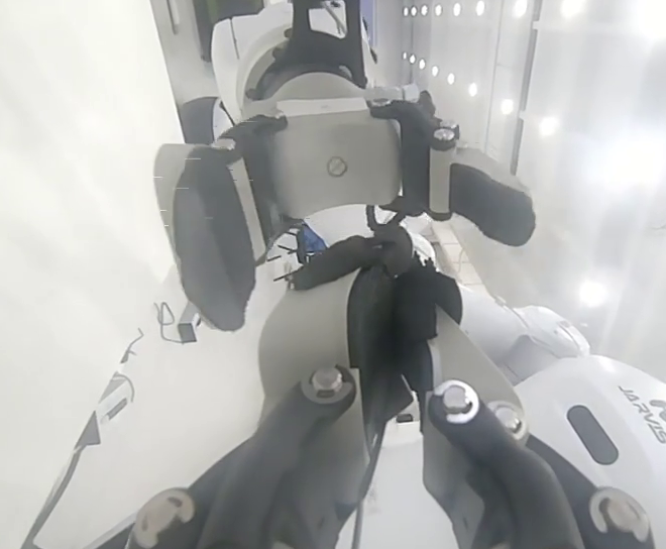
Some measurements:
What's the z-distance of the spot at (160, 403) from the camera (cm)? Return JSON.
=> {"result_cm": 220.7}
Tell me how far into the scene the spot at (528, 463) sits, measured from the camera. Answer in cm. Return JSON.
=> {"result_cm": 7.4}
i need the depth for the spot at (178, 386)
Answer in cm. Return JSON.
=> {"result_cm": 238.7}
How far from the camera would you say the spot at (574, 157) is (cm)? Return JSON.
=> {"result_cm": 540.0}
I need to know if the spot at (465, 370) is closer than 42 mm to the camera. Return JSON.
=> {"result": false}
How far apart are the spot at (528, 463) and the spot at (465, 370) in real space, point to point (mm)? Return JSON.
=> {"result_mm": 25}
